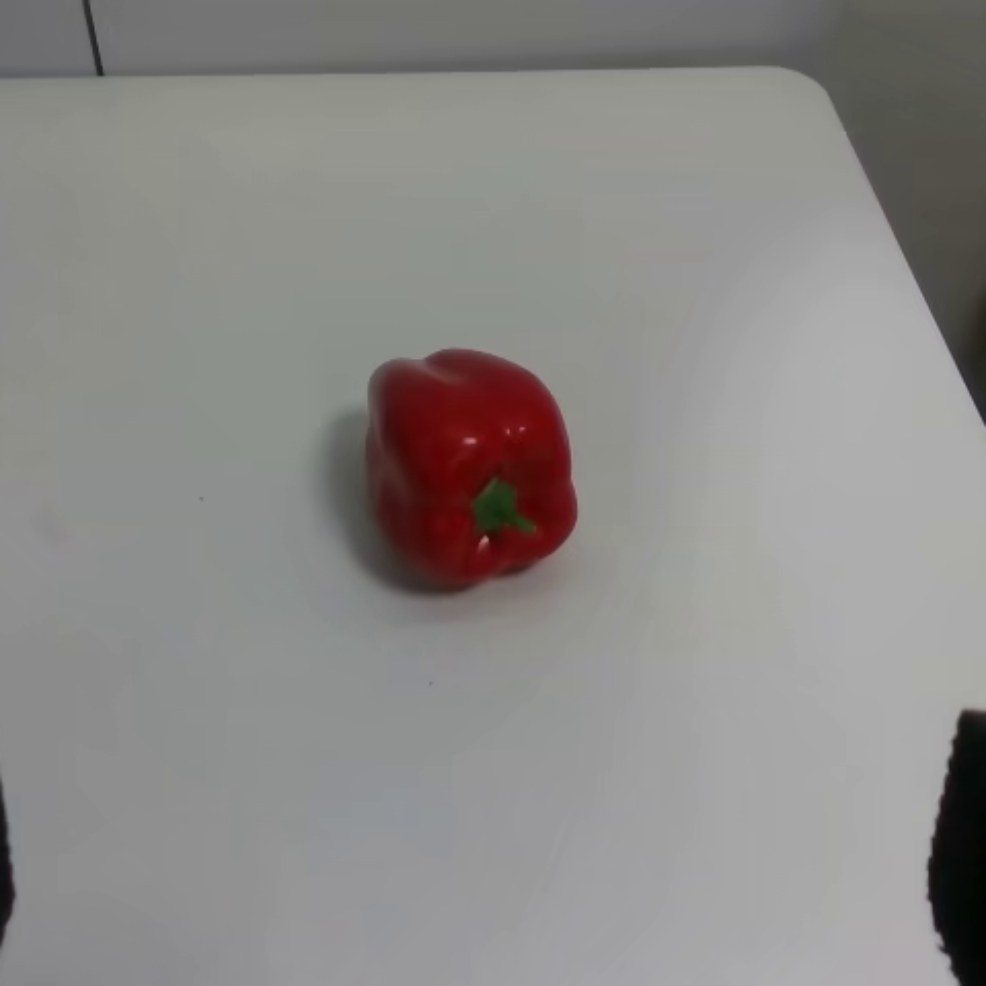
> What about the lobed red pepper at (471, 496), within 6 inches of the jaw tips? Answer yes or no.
No.
